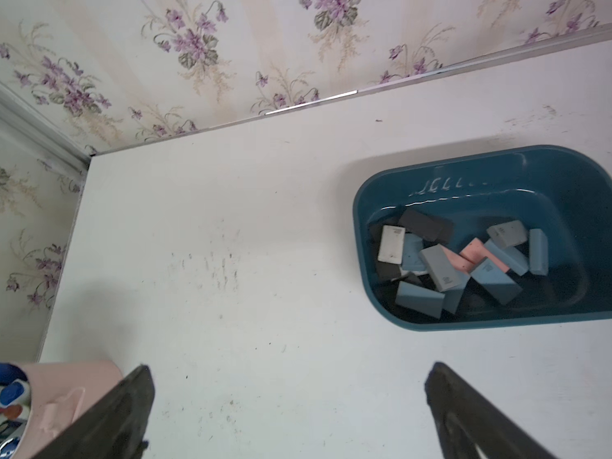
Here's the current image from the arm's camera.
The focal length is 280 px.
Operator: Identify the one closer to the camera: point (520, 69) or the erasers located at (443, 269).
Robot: the erasers located at (443, 269)
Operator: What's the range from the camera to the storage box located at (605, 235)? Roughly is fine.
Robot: 283 millimetres
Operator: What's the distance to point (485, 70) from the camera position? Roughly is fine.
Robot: 434 millimetres
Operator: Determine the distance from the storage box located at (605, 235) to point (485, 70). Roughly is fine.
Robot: 280 millimetres
